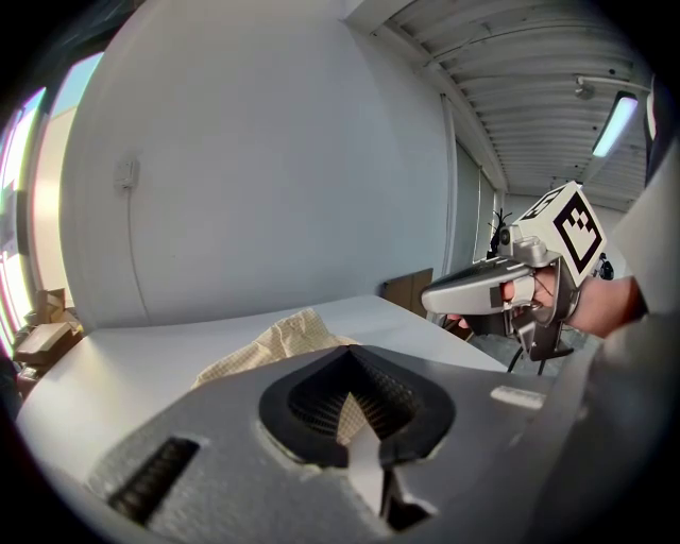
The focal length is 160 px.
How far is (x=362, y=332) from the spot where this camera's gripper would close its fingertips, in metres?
0.316

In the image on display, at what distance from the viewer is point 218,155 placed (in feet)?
1.227

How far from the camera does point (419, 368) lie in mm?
68

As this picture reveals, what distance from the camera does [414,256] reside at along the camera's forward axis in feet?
3.512

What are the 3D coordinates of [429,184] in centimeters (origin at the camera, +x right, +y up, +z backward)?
(62.6, 62.7, -102.3)

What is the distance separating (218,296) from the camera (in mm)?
470

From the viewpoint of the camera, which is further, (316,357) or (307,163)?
(307,163)

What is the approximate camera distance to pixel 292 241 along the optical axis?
23.18 inches

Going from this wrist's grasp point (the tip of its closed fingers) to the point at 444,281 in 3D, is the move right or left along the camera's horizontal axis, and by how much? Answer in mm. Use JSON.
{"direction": "right", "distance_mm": 95}

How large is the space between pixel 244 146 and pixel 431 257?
136.0cm

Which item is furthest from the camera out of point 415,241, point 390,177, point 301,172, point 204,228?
point 415,241

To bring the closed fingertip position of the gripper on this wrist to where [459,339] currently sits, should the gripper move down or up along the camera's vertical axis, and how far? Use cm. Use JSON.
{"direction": "down", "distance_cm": 12.7}

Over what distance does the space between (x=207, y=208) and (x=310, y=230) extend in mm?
373

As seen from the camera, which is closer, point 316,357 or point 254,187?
point 316,357

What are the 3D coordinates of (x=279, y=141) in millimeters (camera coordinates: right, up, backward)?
(-234, 463, -469)

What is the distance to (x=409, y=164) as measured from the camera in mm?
864

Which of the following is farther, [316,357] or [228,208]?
[228,208]

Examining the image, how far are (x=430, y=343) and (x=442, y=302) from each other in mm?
286

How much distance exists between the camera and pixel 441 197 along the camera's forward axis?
1147 millimetres

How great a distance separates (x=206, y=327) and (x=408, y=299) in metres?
1.116

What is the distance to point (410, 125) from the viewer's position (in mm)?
805

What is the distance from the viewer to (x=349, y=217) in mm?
709

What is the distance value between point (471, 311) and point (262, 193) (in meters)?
0.616

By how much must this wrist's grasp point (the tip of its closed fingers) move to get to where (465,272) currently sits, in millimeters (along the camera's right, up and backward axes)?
(131, 50, -50)

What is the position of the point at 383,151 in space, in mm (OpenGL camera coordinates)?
(204, 629, -733)

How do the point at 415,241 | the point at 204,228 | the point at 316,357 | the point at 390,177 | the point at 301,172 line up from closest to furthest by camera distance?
the point at 316,357, the point at 204,228, the point at 301,172, the point at 390,177, the point at 415,241

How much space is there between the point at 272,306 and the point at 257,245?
240mm
